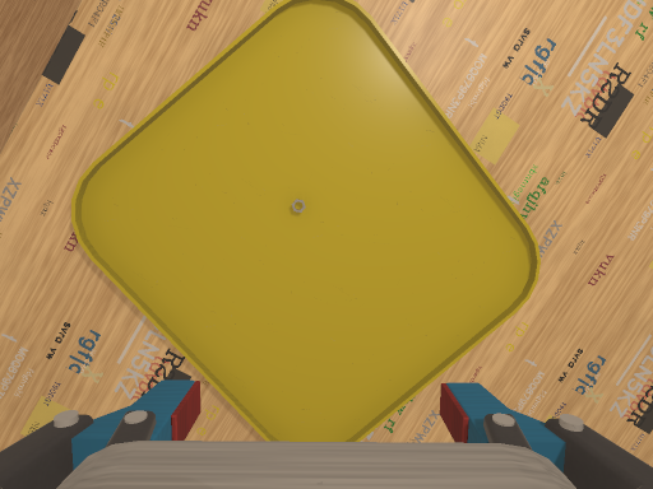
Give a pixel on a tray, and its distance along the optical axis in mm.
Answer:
(330,270), 321 mm

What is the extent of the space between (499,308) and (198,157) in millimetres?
275

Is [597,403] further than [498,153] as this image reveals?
Yes

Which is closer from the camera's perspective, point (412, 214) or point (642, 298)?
point (412, 214)

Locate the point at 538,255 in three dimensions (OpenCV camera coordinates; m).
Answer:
(0.173, 0.009, 0.323)

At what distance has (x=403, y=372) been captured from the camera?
0.336m

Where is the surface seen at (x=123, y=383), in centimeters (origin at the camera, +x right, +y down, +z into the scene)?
(-16.6, 11.4, 32.3)

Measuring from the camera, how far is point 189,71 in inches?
11.74

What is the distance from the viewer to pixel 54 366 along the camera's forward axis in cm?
31.7

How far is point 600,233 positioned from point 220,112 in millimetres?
329

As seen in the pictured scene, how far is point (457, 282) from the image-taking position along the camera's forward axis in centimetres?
33.0

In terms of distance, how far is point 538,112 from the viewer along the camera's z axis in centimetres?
32.1

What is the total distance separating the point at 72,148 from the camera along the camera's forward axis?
0.299 metres

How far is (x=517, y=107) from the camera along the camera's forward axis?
31.9 cm

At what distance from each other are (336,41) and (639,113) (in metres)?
0.257

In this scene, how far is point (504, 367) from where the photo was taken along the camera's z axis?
346 millimetres

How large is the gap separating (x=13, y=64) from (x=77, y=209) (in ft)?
1.649

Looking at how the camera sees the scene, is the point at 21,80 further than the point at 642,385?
Yes
